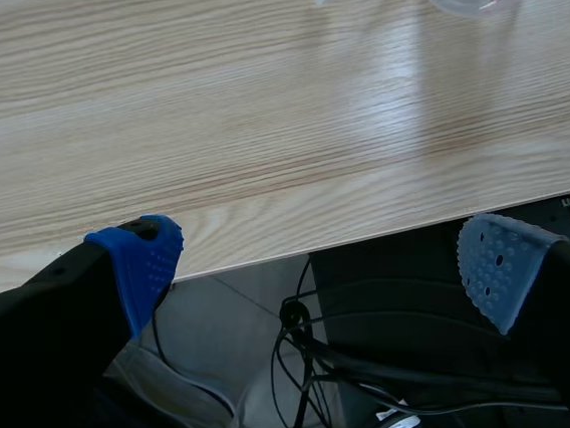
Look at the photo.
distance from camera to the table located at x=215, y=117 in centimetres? 23.6
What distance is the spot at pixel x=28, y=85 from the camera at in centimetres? 24.8
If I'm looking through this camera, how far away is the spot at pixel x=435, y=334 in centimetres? 41.4
